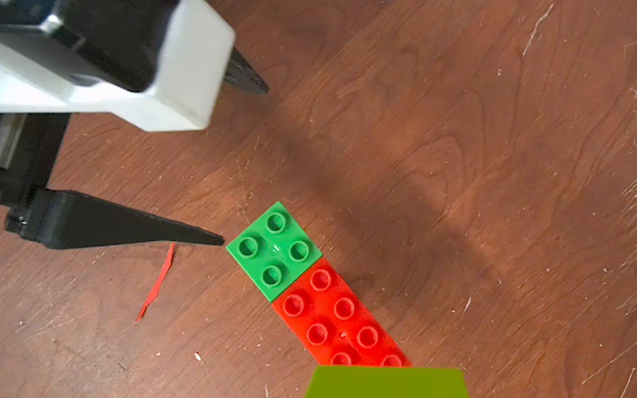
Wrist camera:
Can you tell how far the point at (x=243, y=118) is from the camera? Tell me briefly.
The camera is 36.8 centimetres from the point at (x=243, y=118).

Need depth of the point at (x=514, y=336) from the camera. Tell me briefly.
Looks like 32.9 centimetres.

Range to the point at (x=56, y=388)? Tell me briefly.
I'd estimate 33.6 centimetres.

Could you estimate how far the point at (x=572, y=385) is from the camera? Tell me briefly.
Roughly 32.0 centimetres.

